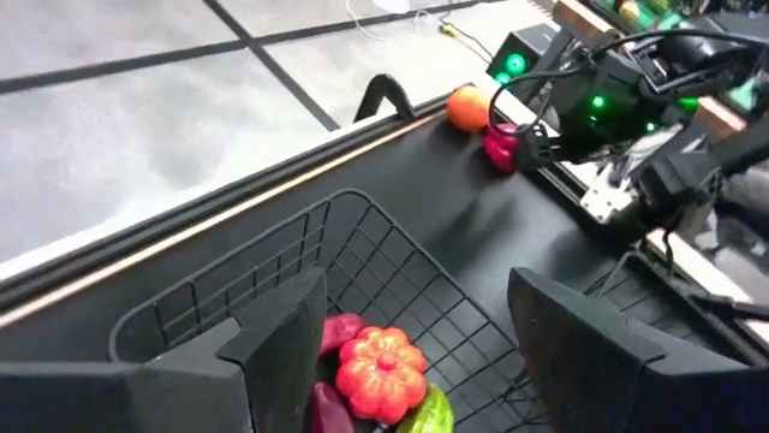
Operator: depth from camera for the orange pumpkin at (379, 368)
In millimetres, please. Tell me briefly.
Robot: Approximately 329 mm.
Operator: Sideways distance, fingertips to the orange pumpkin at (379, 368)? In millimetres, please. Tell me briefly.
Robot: That's 18 mm to the left.
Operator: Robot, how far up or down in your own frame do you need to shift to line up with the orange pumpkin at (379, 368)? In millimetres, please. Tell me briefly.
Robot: Offset is 175 mm down.
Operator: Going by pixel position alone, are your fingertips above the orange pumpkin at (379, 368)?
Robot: Yes.
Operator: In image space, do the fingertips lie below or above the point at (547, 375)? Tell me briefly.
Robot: The fingertips appear above the point at (547, 375) in the 2D image.
